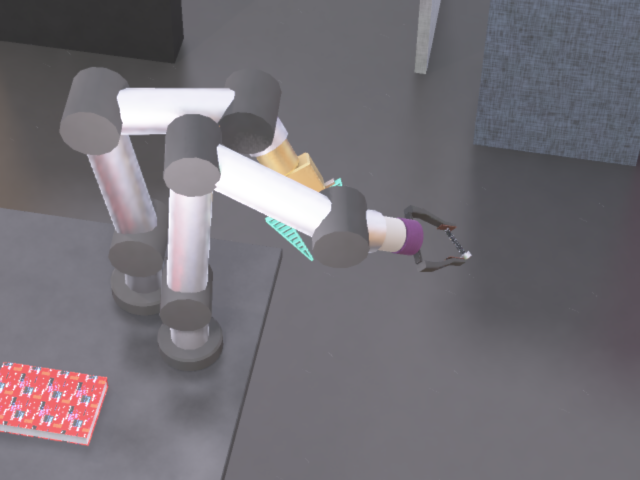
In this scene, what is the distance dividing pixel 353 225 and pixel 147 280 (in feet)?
1.884

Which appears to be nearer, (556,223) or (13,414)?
(13,414)

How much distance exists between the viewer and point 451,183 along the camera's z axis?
14.172 ft

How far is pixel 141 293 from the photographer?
2933 millimetres

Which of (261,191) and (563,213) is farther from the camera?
(563,213)

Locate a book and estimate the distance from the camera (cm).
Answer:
(50, 403), 277.5 cm

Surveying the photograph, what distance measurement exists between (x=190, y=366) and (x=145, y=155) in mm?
1626

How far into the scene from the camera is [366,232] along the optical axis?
8.203ft

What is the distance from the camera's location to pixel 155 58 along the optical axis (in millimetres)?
4625

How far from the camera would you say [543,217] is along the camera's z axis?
4.239 meters

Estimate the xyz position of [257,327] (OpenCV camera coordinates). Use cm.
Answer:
(-11.8, 16.5, 292.7)

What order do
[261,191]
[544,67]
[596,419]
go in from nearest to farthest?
[261,191] < [596,419] < [544,67]

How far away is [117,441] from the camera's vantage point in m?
2.753

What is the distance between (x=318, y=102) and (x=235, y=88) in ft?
6.068

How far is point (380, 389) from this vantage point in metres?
3.851

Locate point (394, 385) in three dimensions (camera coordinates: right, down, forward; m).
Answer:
(0.185, 0.361, 3.859)

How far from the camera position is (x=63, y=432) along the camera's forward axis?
2734 mm

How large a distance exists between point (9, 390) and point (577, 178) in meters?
2.053
